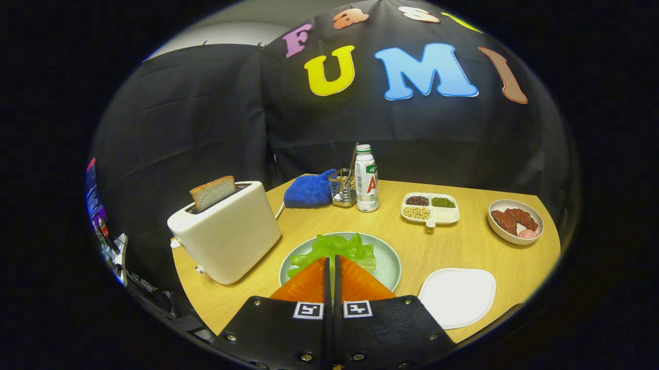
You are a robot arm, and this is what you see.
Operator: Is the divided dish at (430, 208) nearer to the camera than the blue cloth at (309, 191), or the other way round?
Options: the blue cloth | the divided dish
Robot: the divided dish
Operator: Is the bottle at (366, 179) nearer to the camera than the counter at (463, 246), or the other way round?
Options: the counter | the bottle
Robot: the counter
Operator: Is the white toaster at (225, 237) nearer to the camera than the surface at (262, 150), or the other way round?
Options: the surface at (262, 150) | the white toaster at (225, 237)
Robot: the white toaster at (225, 237)
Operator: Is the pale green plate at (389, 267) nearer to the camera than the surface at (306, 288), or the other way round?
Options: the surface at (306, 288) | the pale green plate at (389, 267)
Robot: the surface at (306, 288)
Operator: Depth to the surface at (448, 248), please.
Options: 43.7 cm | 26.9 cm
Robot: 26.9 cm
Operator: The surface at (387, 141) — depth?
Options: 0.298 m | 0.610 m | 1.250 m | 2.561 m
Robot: 0.610 m
